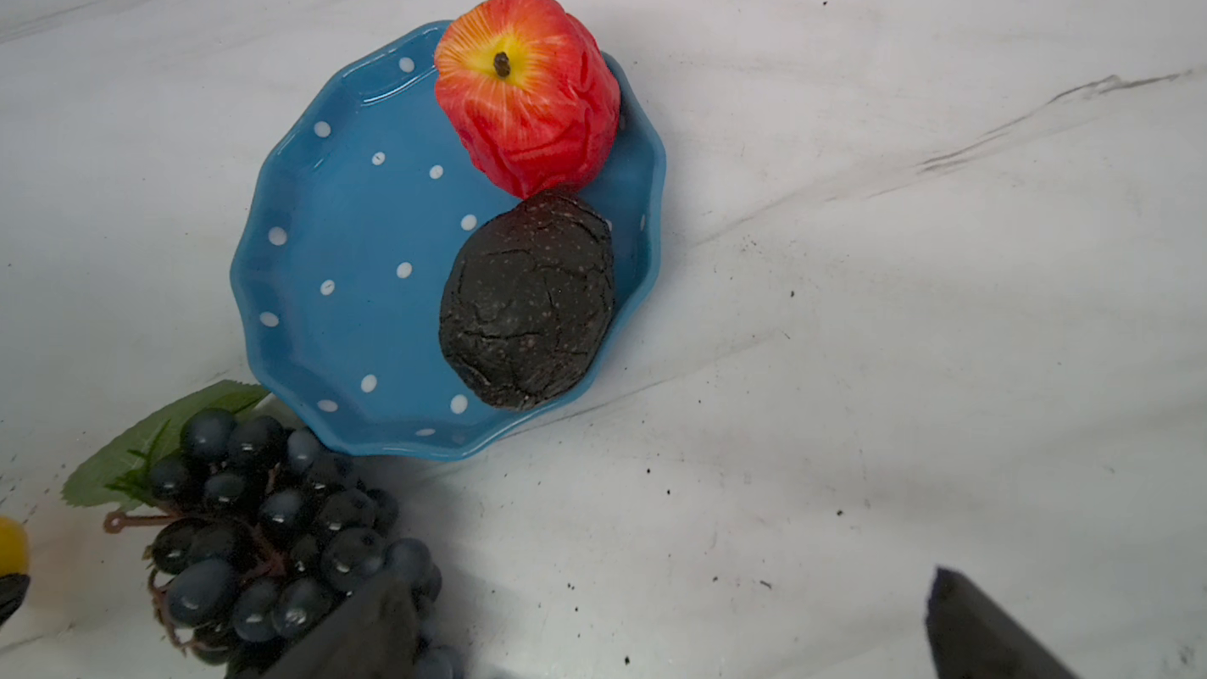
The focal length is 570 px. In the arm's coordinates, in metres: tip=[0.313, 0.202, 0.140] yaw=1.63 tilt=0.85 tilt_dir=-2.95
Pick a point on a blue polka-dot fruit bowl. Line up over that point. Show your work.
Blue polka-dot fruit bowl: at (373, 197)
Where the gripper would land: (719, 573)
Offset right in the image ≈ -0.160 m
Offset up in the image ≈ 0.151 m
Image right, in the arm's axes = (cos(yaw), sin(yaw)) = (cos(1.63), sin(1.63)) = (-0.059, 0.998)
Image up, in the arm's axes = (-sin(yaw), cos(yaw)) = (-0.998, -0.059)
Move = offset right × image right + offset up × image up = -0.160 × (-0.059, 0.998) + 0.151 × (-0.998, -0.059) = (-0.141, -0.169) m
Target = tip + move = (0.313, 0.202) + (-0.141, -0.169) = (0.172, 0.033) m
Length of the move = √((-0.141)² + (-0.169)²) = 0.220 m
Lined up already (within 0.02 m)? 0.220 ≥ 0.02, so no
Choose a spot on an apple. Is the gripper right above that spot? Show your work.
Apple: at (525, 81)
Where the gripper would land: (719, 573)
Offset right in the image ≈ -0.059 m
Offset up in the image ≈ 0.150 m
Image right, in the arm's axes = (cos(yaw), sin(yaw)) = (cos(1.63), sin(1.63)) = (-0.059, 0.998)
Image up, in the arm's axes = (-sin(yaw), cos(yaw)) = (-0.998, -0.059)
Move = offset right × image right + offset up × image up = -0.059 × (-0.059, 0.998) + 0.150 × (-0.998, -0.059) = (-0.146, -0.068) m
Target = tip + move = (0.313, 0.202) + (-0.146, -0.068) = (0.167, 0.134) m
Length of the move = √((-0.146)² + (-0.068)²) = 0.161 m
Lined up (within 0.02 m)? 0.161 ≥ 0.02, so no
